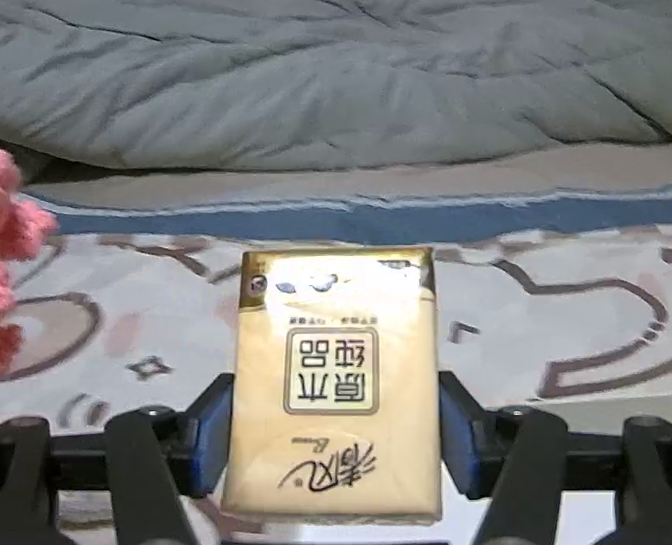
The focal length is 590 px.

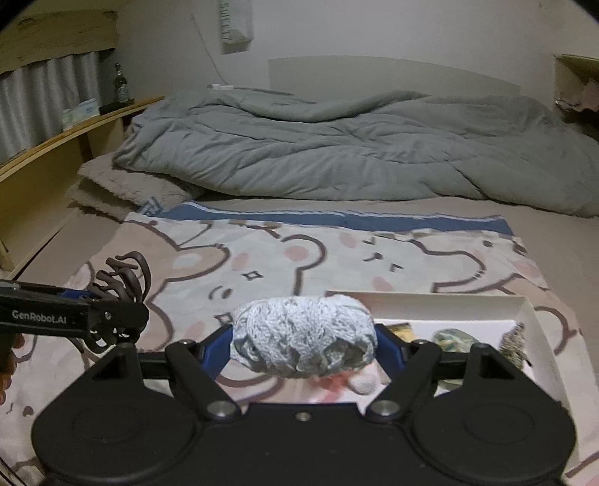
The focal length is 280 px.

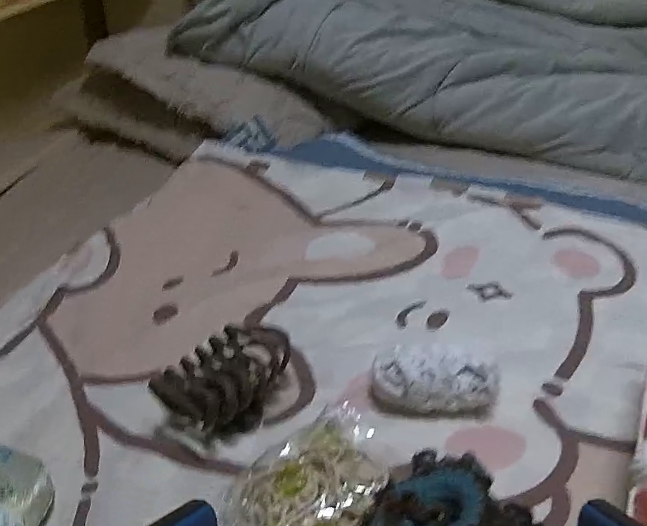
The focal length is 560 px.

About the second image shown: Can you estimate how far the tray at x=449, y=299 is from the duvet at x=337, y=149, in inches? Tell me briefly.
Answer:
~21.5 inches
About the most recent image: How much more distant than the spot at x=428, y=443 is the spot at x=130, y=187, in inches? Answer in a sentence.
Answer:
Depth difference is 16.9 inches.
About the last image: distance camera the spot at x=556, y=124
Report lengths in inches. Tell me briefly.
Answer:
About 26.2 inches.
